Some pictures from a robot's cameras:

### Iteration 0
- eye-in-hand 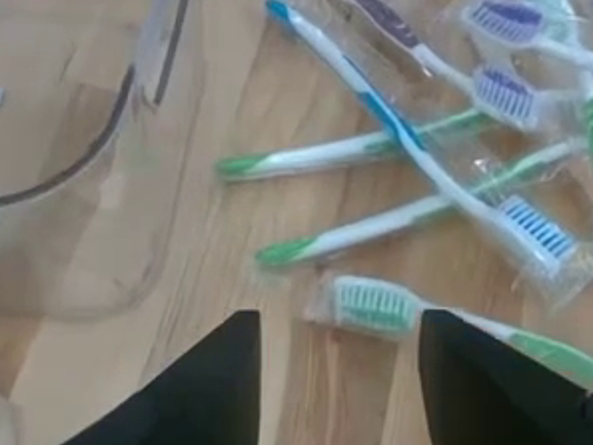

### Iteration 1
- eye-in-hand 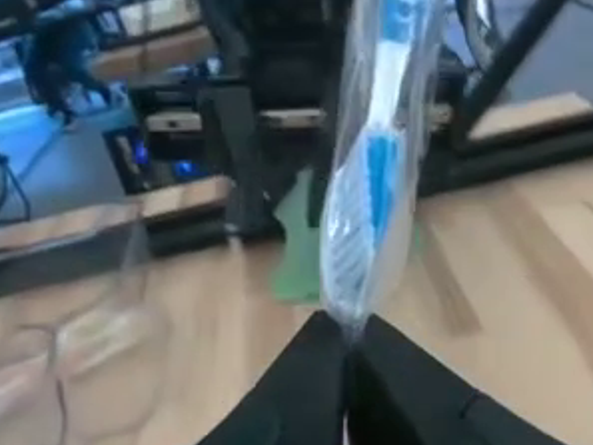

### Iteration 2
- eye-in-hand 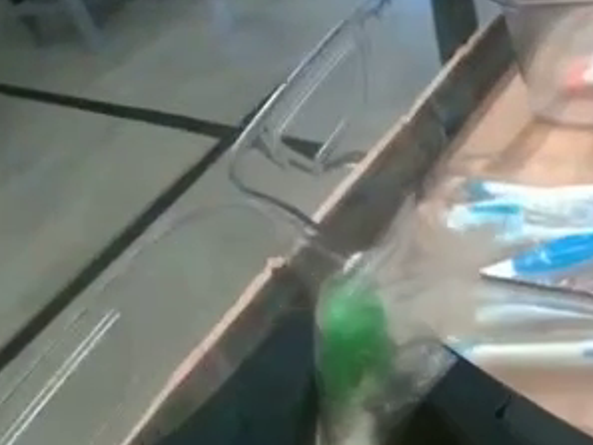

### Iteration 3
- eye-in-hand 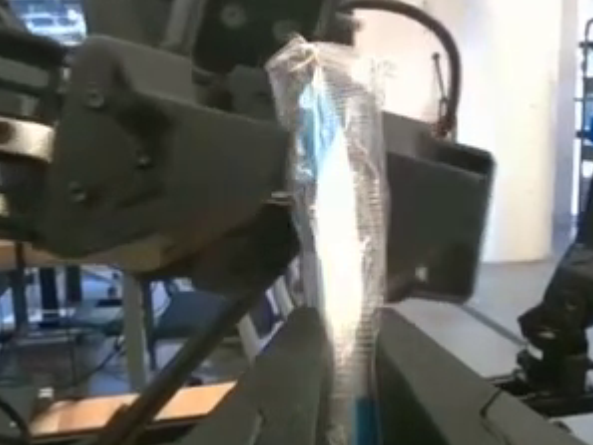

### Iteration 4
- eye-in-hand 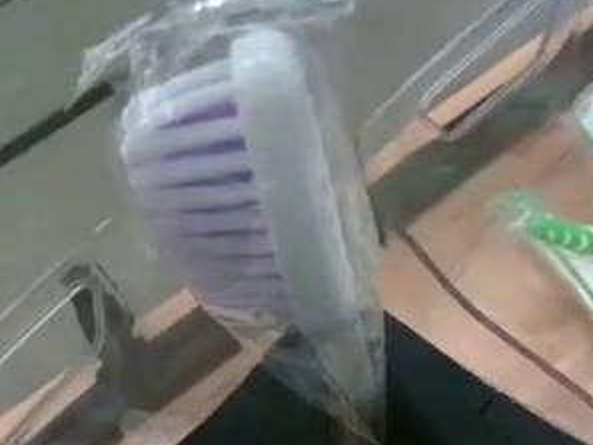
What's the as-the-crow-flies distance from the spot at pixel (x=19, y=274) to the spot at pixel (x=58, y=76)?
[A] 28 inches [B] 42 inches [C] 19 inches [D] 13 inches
[A] 28 inches

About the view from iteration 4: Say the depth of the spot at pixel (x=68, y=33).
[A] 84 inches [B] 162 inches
[A] 84 inches

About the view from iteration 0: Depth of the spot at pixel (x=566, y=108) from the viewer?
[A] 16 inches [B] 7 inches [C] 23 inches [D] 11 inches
[D] 11 inches

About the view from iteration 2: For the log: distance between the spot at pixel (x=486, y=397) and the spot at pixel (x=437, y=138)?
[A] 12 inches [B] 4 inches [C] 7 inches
[A] 12 inches

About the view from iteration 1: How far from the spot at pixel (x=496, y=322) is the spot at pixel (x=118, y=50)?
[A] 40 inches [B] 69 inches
[B] 69 inches

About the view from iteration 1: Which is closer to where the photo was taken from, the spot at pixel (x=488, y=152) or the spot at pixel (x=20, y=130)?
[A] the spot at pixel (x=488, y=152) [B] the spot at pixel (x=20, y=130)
[A] the spot at pixel (x=488, y=152)

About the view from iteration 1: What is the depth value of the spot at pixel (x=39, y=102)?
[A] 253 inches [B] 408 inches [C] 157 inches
[C] 157 inches

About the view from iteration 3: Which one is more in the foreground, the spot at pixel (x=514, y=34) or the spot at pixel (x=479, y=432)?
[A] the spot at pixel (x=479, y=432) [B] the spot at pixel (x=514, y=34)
[A] the spot at pixel (x=479, y=432)

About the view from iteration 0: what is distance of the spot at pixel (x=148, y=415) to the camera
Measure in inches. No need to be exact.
3 inches

